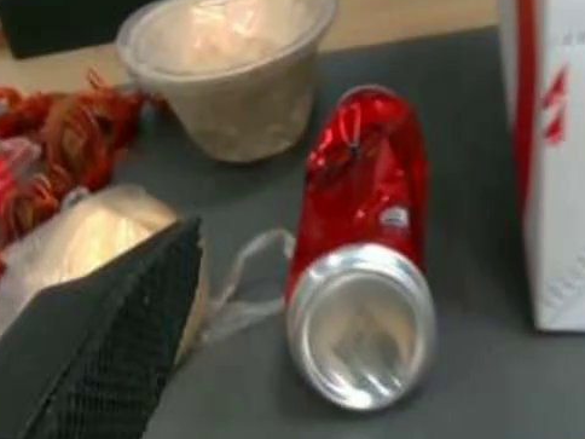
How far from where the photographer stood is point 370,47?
0.546 meters

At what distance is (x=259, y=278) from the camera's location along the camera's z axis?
12.84 inches

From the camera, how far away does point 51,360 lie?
0.086 m

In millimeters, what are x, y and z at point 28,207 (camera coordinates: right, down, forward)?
(-159, -6, 394)

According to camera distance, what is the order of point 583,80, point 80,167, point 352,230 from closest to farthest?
point 583,80
point 352,230
point 80,167

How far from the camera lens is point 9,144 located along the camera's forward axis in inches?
17.90

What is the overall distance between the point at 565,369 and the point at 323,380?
9.7cm

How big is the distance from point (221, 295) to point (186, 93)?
0.328 ft

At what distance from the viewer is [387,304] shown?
0.216m

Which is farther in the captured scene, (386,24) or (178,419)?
(386,24)

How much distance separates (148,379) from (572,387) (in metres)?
0.178

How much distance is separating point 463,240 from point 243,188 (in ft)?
0.530

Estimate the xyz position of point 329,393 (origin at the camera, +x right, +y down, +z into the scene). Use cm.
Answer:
(1.5, 5.1, 23.0)

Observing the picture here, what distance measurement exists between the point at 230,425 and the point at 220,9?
1.084ft

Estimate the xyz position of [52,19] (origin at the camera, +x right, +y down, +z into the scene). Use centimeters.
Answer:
(-28.1, -18.0, 75.7)

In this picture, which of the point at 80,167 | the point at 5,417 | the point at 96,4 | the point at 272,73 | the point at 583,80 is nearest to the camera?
the point at 5,417

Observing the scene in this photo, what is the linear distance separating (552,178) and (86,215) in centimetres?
19.8

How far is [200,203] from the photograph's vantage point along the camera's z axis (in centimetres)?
40.6

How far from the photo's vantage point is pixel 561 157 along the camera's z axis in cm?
20.6

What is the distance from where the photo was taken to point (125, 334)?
0.096 m

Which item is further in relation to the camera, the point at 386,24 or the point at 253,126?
the point at 386,24

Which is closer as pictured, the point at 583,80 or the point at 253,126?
the point at 583,80

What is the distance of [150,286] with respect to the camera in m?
0.104
